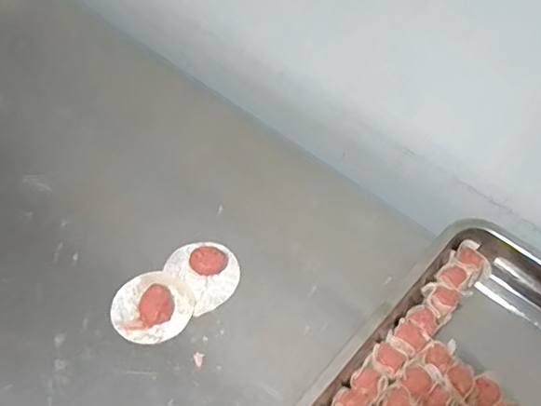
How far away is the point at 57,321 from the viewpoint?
1.807ft

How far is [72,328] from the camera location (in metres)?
0.548

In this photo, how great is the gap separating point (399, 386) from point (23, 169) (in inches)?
20.10

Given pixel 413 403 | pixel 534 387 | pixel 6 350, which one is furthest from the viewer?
pixel 534 387

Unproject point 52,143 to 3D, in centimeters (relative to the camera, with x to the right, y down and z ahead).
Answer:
(-31.2, -8.5, 75.5)

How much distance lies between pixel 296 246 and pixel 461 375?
220 mm

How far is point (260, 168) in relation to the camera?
2.169 feet

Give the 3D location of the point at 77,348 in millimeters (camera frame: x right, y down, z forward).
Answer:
(-196, 148, 537)

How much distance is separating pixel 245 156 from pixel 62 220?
0.765ft

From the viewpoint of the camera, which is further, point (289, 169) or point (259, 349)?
point (289, 169)

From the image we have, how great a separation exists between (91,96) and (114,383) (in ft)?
1.470

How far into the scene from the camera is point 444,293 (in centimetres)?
53.4

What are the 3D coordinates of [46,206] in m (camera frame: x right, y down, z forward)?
(-0.271, 0.004, 0.637)

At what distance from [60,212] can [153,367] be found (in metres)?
0.231

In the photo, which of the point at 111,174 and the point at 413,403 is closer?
the point at 413,403

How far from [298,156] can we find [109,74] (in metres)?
0.339

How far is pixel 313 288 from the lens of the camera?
0.576 metres

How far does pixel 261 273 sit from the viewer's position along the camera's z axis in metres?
0.587

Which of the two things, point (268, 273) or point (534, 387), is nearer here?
point (268, 273)

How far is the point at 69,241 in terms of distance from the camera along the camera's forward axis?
614mm

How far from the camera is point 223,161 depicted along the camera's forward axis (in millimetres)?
667

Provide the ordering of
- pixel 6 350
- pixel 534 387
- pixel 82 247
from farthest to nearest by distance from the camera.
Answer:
pixel 534 387 → pixel 82 247 → pixel 6 350

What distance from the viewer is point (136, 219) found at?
628 millimetres
